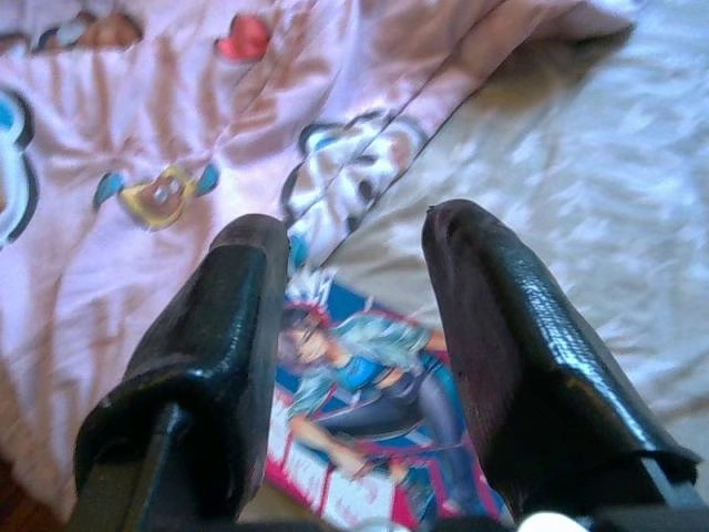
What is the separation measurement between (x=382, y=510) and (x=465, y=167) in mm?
308

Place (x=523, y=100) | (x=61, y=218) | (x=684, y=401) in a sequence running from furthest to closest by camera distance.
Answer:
(x=523, y=100) > (x=61, y=218) > (x=684, y=401)

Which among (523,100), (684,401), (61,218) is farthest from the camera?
(523,100)

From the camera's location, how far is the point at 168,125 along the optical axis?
1.459 feet

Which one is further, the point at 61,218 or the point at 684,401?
the point at 61,218

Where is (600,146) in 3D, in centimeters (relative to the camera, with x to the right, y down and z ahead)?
(25.3, -11.5, 43.9)

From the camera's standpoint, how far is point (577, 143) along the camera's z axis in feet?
1.455

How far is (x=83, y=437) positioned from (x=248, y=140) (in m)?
0.388

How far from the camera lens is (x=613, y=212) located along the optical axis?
39.8 centimetres

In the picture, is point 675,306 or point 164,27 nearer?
point 675,306

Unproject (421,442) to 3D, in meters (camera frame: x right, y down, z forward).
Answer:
(0.048, 0.124, 0.298)

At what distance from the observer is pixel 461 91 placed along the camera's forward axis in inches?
18.59

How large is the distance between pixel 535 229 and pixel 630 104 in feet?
0.679

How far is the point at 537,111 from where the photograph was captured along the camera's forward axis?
470 millimetres

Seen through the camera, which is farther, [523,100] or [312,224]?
[523,100]

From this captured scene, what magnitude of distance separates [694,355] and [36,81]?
63.5 cm

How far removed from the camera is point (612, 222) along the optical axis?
392mm

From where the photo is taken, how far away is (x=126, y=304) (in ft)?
1.122

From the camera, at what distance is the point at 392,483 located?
0.942 feet

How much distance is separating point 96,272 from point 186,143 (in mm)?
155

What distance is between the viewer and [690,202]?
0.398m

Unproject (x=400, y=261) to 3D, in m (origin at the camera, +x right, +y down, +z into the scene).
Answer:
(0.043, 0.000, 0.381)

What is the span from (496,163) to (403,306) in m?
0.184
